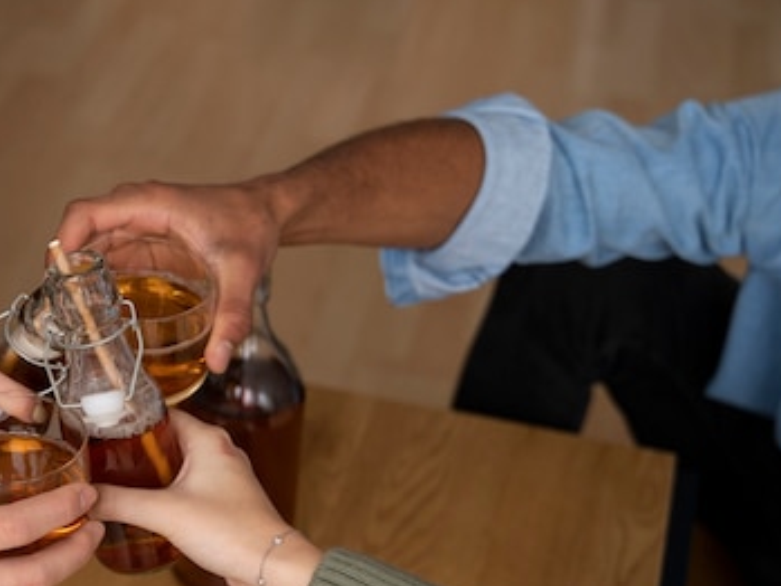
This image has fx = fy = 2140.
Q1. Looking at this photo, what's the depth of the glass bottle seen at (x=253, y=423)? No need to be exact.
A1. 1227 mm

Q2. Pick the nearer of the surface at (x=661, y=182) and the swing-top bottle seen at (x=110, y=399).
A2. The swing-top bottle seen at (x=110, y=399)

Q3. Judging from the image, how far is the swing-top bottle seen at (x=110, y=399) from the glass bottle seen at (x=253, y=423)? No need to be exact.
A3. 211 mm

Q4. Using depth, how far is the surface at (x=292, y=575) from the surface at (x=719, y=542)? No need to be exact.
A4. 579 mm

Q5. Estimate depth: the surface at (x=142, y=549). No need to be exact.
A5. 1111 mm

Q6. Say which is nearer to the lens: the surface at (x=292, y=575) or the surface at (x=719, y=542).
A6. The surface at (x=292, y=575)

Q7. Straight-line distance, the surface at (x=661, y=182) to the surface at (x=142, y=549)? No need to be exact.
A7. 500 mm

